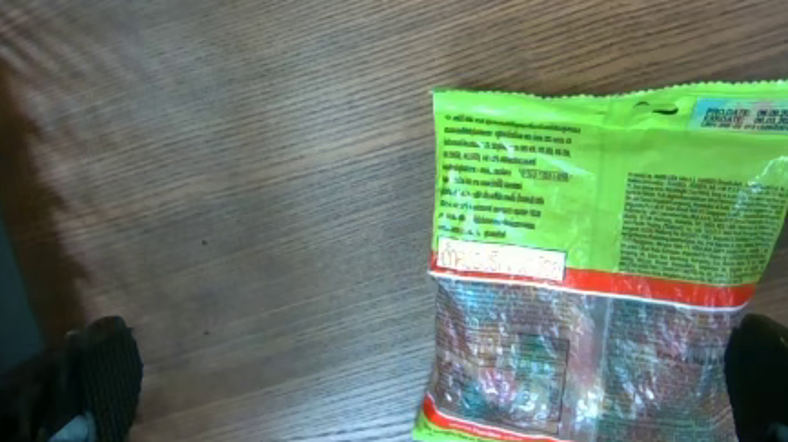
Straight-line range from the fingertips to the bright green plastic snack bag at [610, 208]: 14.2 cm.
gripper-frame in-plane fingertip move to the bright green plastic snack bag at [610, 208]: 6.6 cm right and 4.8 cm down.
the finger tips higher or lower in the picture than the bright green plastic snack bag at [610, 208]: Lower.
